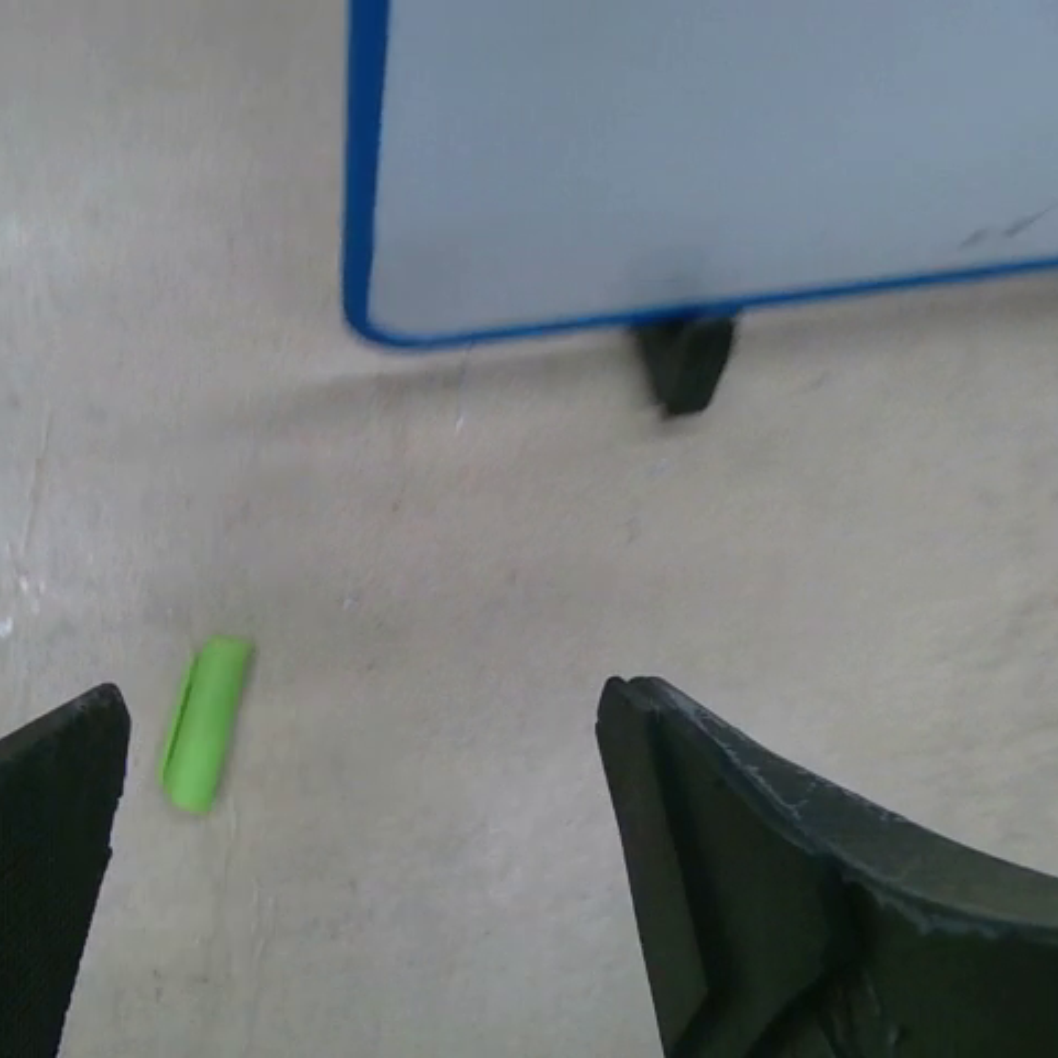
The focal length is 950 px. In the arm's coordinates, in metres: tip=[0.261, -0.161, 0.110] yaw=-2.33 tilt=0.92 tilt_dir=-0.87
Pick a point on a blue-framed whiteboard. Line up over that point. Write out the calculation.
Blue-framed whiteboard: at (642, 159)
Spot straight below the gripper: (345, 657)
Offset right in the picture ~ 0.050 m
Offset up in the picture ~ 0.097 m
Picture right, in the arm's axes = (cos(yaw), sin(yaw)) = (cos(-2.33), sin(-2.33)) = (-0.688, -0.725)
Picture up, in the arm's axes = (-sin(yaw), cos(yaw)) = (0.725, -0.688)
Move = offset right * picture right + offset up * picture up = 0.050 * (-0.688, -0.725) + 0.097 * (0.725, -0.688) = (0.036, -0.103) m
New position = tip + move = (0.261, -0.161) + (0.036, -0.103) = (0.297, -0.264) m
Distance to move = sqrt(0.036**2 + (-0.103)**2) = 0.109 m
Lined up before the move (within 0.02 m)? 0.109 >= 0.02, so no
